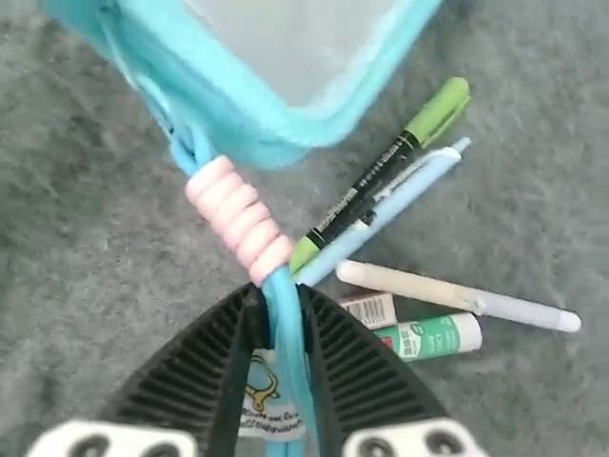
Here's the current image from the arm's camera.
**Does pixel x=21, y=394 sit beyond the 12 cm mark from the camera?**
yes

**Let me know the depth of pixel x=516, y=403. Round it.**
25 cm

**Tell me which of pixel x=512, y=425 and pixel x=47, y=179 sits nearer to the lens.**
pixel x=47, y=179

**What depth does the camera see pixel x=91, y=388 at? Round it.**
21 cm

**Quick sanity check: pixel x=393, y=339 more than 14 cm out from the camera?**
yes

**i need the depth for pixel x=43, y=55
Round it.**
20 cm

